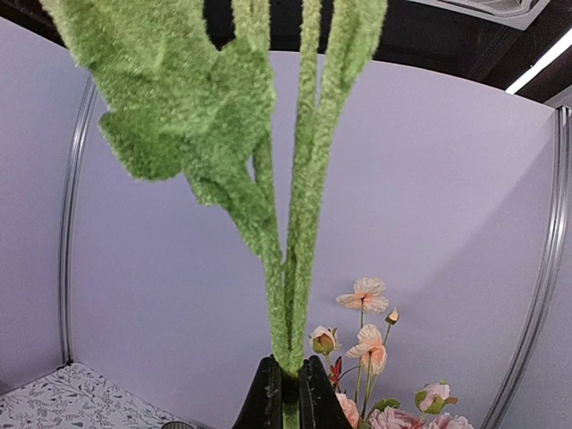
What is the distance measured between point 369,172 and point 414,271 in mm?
207

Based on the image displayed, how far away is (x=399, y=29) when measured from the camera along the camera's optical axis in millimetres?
2357

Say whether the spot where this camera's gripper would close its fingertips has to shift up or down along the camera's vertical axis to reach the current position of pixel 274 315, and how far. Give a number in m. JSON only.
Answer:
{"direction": "up", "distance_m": 0.026}

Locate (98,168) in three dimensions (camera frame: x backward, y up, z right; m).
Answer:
(-0.724, 0.122, -0.519)

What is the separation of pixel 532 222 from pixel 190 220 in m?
0.73

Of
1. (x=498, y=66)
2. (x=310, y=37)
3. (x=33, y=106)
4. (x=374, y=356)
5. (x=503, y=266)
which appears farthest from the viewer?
(x=498, y=66)

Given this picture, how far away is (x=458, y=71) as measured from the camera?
2310 mm

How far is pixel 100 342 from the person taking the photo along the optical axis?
72.4 cm

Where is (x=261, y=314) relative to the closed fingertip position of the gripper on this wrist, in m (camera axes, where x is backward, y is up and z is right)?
(-0.517, -0.159, -0.055)

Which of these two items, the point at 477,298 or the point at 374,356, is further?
the point at 477,298

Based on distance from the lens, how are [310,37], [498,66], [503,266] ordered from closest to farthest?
1. [310,37]
2. [503,266]
3. [498,66]

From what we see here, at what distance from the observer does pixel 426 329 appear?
0.53 meters

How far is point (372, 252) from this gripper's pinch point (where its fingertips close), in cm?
49.4

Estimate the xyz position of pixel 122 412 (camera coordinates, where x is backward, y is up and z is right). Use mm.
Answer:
(-607, -530, -436)

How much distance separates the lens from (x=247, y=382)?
0.62m

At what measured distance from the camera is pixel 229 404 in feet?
2.06

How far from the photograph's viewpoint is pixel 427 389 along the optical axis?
0.20 meters

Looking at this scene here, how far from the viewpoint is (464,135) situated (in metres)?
0.52

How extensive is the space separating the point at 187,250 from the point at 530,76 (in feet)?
9.70

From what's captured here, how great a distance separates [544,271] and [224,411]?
793 millimetres

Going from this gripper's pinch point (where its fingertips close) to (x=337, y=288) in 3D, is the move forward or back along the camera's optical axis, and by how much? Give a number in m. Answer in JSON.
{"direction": "forward", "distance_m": 0.481}

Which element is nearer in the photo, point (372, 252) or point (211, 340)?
point (372, 252)

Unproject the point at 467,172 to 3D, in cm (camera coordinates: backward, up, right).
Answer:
(-51.7, 7.9, 35.0)

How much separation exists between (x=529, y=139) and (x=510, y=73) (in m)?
2.46

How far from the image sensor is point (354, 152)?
0.57 m

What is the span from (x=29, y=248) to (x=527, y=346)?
1.23 meters

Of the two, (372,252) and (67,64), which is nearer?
(372,252)
